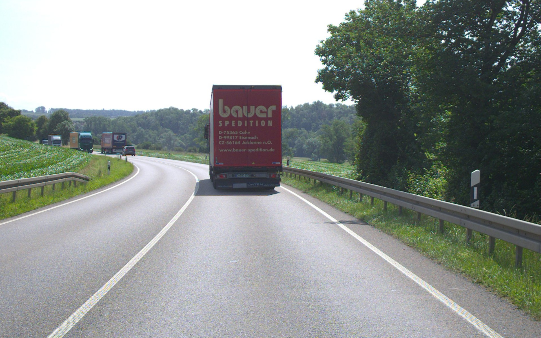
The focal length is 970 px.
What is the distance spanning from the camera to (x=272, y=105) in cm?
3470

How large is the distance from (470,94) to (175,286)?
14.3 metres

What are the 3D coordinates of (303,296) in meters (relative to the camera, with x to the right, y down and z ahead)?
(0.37, 1.37, 10.20)

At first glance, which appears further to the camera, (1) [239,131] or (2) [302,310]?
(1) [239,131]

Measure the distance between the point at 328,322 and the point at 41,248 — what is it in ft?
25.3

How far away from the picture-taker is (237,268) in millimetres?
12655

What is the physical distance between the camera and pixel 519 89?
22013 mm

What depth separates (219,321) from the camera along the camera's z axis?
870cm

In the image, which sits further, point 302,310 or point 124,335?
point 302,310

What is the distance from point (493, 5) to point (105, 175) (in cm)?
2426

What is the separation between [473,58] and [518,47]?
1.38 metres

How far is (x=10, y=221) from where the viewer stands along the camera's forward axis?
20831mm

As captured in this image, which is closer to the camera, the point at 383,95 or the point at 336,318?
the point at 336,318

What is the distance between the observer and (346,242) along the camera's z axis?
1652 cm

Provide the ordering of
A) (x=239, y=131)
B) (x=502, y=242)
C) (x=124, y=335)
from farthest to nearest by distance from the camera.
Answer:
(x=239, y=131) > (x=502, y=242) > (x=124, y=335)

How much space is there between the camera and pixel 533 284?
390 inches

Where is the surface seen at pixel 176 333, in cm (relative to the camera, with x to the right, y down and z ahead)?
(-77, 140, 809)

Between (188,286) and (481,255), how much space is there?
14.2ft

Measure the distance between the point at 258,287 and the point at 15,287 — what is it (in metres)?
2.71

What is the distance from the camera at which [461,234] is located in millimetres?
15512

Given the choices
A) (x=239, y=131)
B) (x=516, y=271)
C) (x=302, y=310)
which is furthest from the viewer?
(x=239, y=131)

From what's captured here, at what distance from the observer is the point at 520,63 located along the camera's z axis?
21.8 meters

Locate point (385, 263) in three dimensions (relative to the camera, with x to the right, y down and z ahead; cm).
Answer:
(161, 134, 1331)
